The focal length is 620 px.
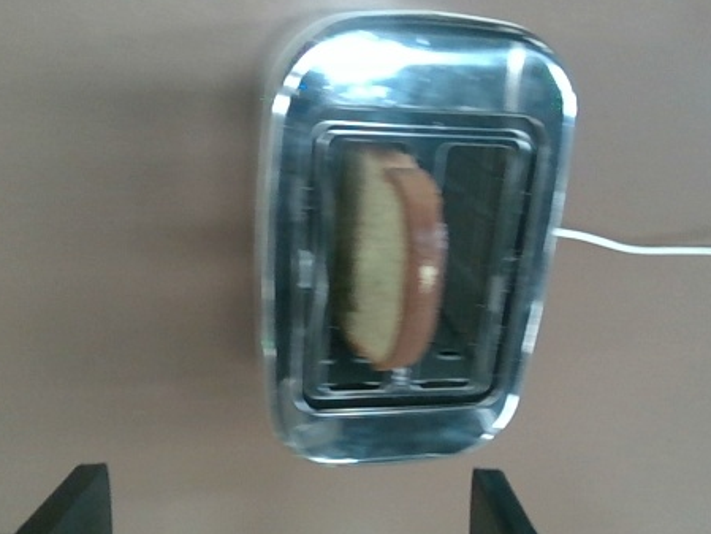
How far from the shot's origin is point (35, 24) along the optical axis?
1.330ft

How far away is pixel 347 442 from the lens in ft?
1.171

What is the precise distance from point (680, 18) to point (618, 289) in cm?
23.3

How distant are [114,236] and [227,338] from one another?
0.407 feet

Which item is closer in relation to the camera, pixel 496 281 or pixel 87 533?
pixel 87 533

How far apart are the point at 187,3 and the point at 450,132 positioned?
23.3 cm

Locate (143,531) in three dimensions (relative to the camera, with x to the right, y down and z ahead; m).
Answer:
(-0.201, 0.251, 0.575)

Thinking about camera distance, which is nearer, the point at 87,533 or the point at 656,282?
the point at 87,533

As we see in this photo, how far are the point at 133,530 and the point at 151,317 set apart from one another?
0.734 feet

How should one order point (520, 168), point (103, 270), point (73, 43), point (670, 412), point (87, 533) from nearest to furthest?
1. point (87, 533)
2. point (520, 168)
3. point (73, 43)
4. point (103, 270)
5. point (670, 412)

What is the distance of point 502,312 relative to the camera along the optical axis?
35.5 cm

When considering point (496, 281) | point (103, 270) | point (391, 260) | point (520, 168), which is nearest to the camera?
point (391, 260)

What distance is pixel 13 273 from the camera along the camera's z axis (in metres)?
0.464

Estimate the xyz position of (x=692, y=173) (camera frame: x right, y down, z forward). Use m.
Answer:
(0.294, -0.082, 0.538)

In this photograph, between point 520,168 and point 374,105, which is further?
point 520,168

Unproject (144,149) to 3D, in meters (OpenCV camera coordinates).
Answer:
(-0.156, -0.087, 0.448)

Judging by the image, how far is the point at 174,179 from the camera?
0.460m

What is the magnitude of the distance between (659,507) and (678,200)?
1.173ft

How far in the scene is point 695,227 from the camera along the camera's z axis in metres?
0.559

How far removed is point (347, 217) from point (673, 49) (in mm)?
350

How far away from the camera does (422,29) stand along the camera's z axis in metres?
0.282

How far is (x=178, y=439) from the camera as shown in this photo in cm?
54.5

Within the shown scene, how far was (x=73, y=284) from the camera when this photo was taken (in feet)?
1.561
